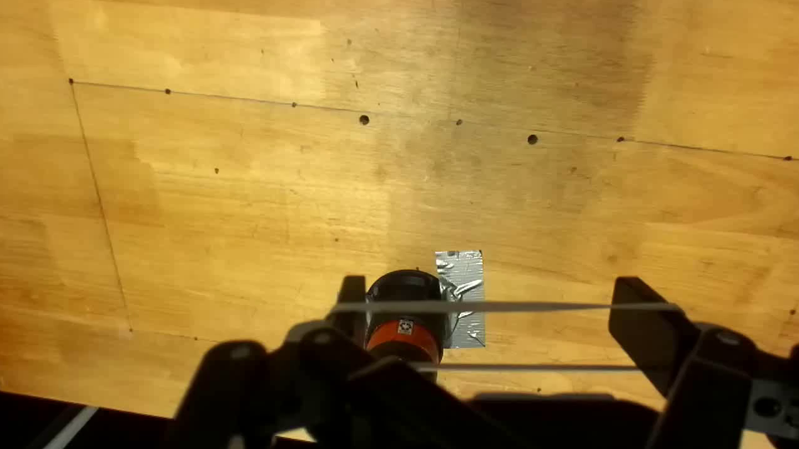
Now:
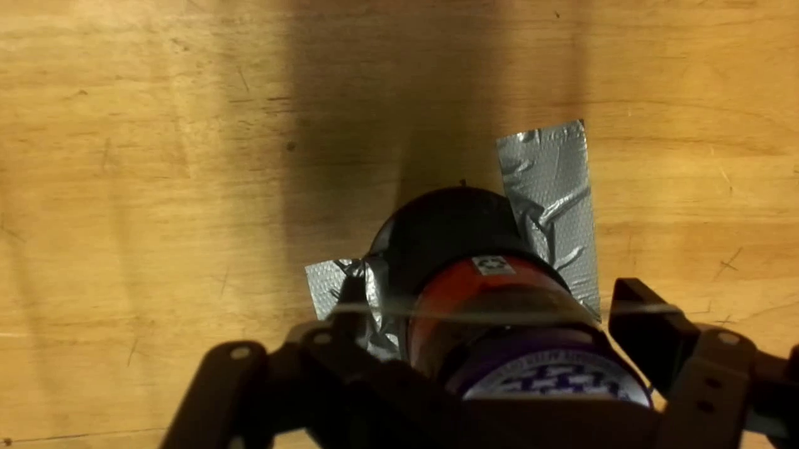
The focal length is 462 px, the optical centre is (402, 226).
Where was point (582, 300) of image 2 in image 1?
[475, 334]
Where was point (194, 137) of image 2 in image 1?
[293, 229]
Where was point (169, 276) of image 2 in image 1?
[274, 284]
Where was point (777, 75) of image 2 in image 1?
[590, 246]
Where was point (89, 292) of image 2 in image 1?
[239, 284]
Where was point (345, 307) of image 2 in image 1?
on the gripper
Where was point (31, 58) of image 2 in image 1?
[231, 188]
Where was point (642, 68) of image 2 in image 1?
[514, 232]
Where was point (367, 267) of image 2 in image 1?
[365, 298]
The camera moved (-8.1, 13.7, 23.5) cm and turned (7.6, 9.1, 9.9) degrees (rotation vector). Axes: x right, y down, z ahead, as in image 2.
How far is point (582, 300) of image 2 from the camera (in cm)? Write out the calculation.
Match in image 1: (475, 334)
Lens distortion: small
With the camera's turn undone = (475, 334) rotated by (-7.6, -9.1, -9.9) degrees = (426, 390)
Disparity in x = 426 - 582 = -156 px
Pixels from centre = 426 - 402 = 24 px
Depth = (focal length * move right - pixels from centre * move ahead) / disparity = (462 * (-8.1) - 24 * 23.5) / (-156) = (-3742.2 - 564) / (-156) = -4306.2 / (-156) = 27.6 cm
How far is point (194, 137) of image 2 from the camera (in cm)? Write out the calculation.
Match in image 1: (293, 229)
Lens distortion: small
With the camera's turn undone = (293, 229) rotated by (-7.6, -9.1, -9.9) degrees = (218, 319)
Disparity in y = 319 - 137 = 182 px
Pixels from centre = 319 - 226 = 93 px
Depth = (focal length * move down - pixels from centre * move ahead) / disparity = (462 * 13.7 - 93 * 23.5) / 182 = (6329.4 - 2185.5) / 182 = 4143.9 / 182 = 22.8 cm
